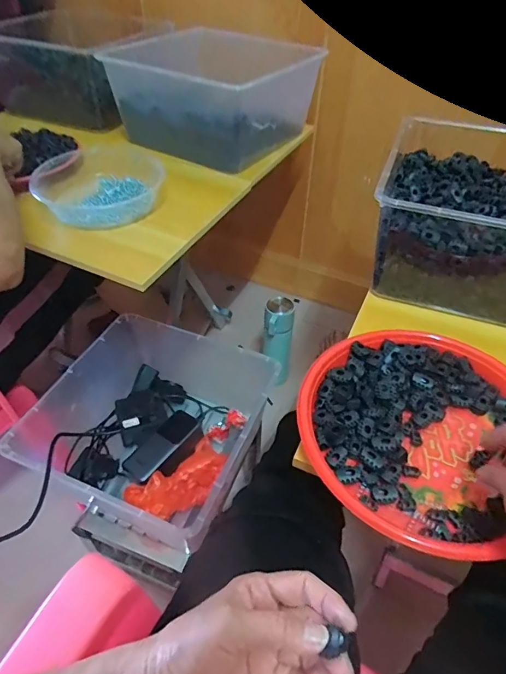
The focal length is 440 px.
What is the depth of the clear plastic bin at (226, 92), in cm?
80.0
